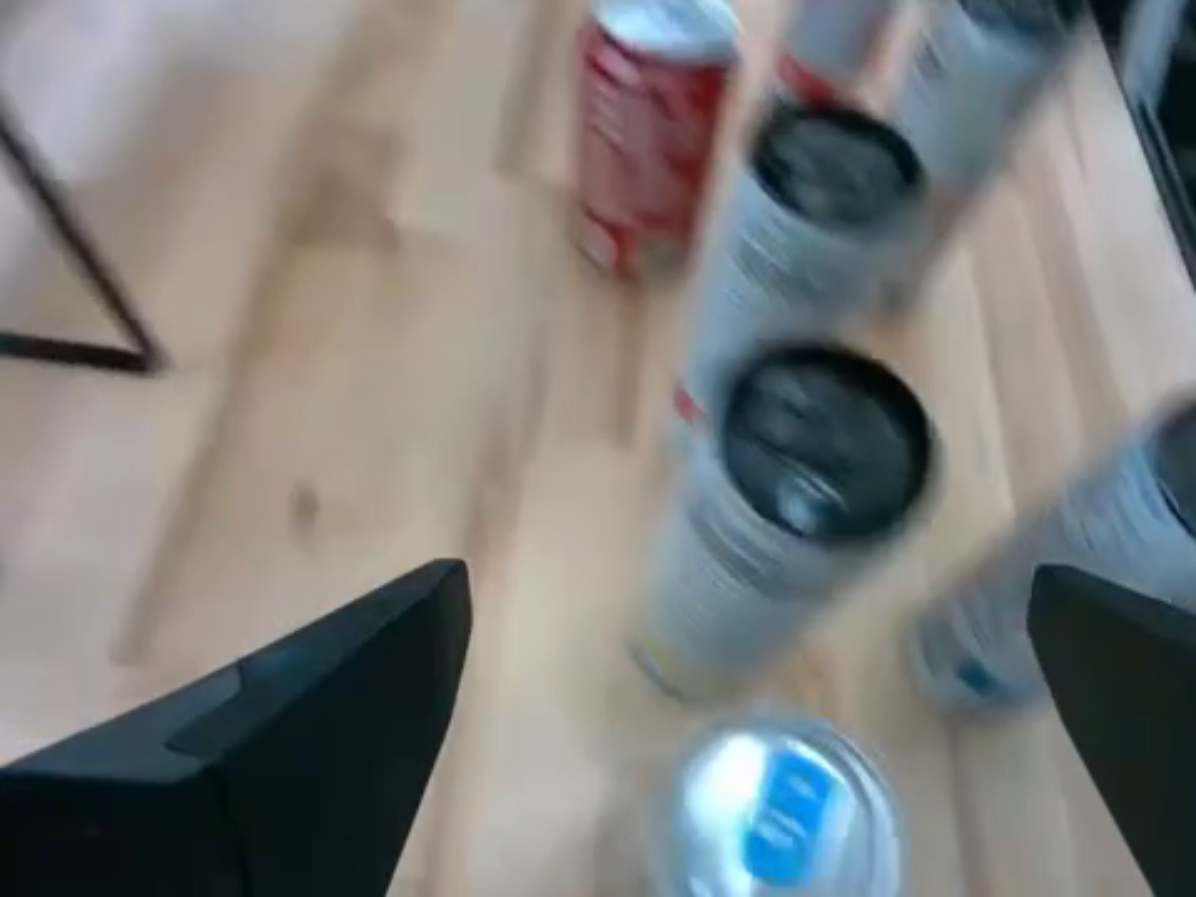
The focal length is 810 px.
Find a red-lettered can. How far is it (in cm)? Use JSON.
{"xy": [659, 46], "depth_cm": 29.9}
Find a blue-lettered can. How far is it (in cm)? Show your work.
Position in the image: (776, 818)
Edge pixels: (656, 806), (895, 806)
Size in pixels = 895 - 656 = 239 px
True size ≈ 5.0 cm
Depth = focal length × true size / size in pixels = 810 × 5.0 / 239 = 16.9 cm
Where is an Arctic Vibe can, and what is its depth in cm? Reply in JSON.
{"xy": [813, 464], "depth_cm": 18.1}
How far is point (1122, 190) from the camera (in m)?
0.51
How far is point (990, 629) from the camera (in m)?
0.27
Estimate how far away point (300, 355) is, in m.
0.35
